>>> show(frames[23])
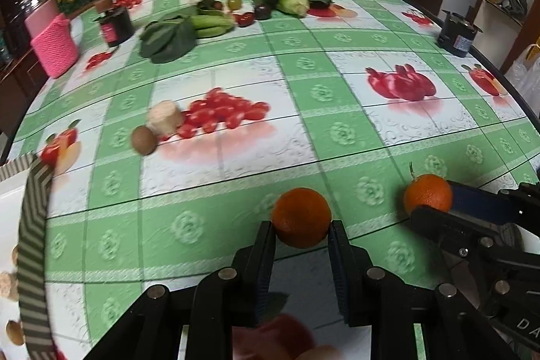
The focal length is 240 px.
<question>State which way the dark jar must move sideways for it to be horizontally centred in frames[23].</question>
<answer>Right</answer>
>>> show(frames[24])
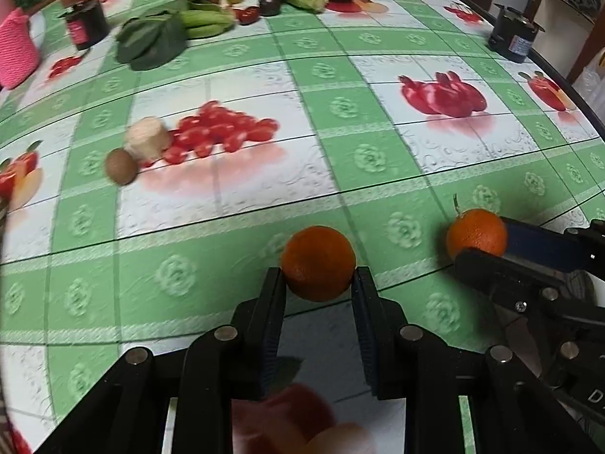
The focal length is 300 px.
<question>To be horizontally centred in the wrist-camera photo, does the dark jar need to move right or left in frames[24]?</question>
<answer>Right</answer>
